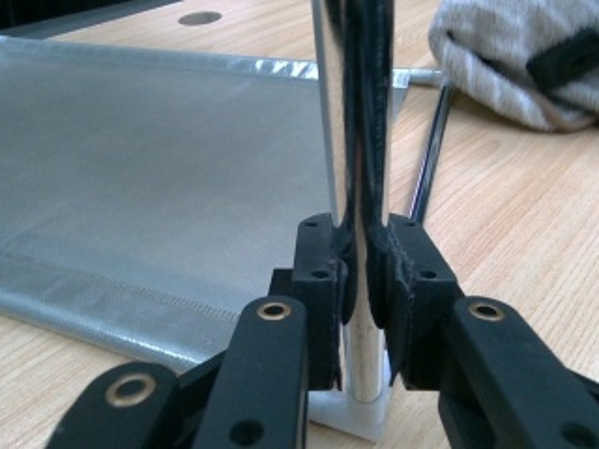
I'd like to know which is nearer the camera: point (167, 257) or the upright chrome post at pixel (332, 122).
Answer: the upright chrome post at pixel (332, 122)
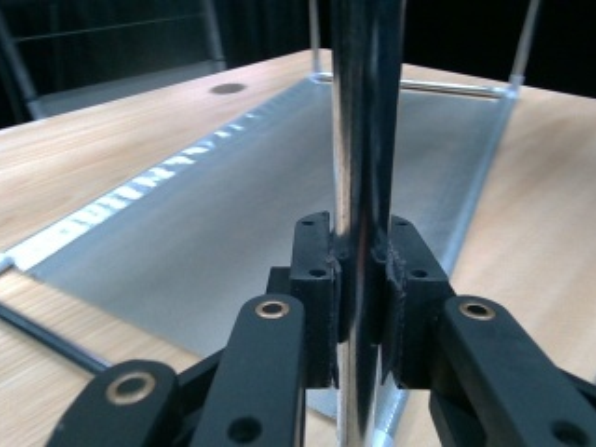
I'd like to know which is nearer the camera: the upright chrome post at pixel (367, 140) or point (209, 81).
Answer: the upright chrome post at pixel (367, 140)
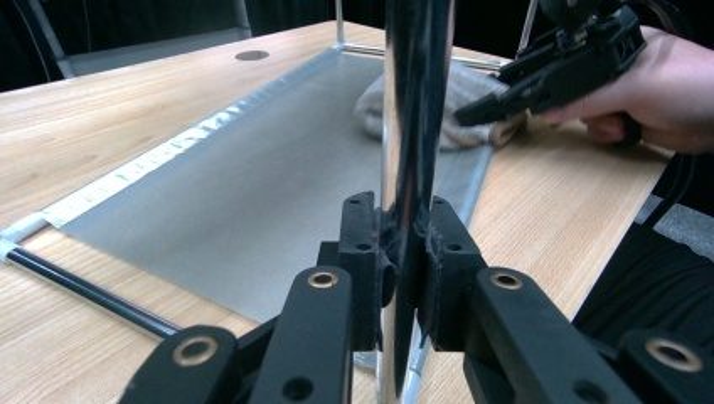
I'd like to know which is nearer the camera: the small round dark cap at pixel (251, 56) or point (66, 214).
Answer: point (66, 214)
